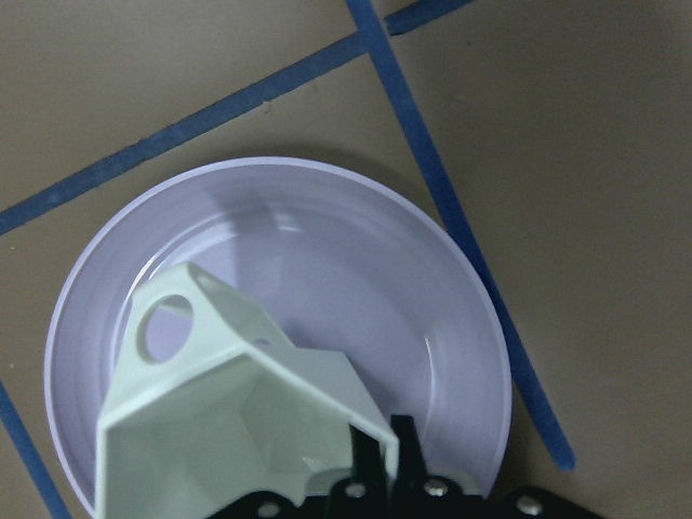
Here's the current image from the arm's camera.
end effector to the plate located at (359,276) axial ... 2.7 in
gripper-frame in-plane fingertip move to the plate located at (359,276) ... left by 0.3 in and up by 1.7 in
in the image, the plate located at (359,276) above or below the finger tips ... above
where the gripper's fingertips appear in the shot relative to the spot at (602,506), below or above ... above
